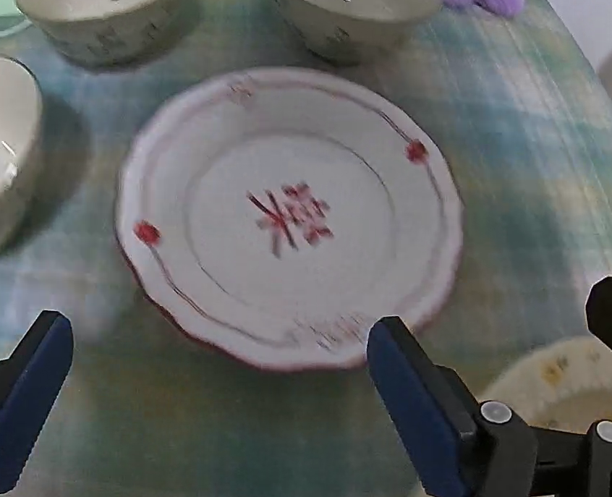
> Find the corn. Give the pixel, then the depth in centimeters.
I can't tell, because I don't see any corn.
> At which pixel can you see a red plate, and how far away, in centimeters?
(289, 214), 24.1 cm
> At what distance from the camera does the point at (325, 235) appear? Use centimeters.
about 23.9 cm
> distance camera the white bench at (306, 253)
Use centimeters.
I can't answer that: there isn't a white bench in the photo.
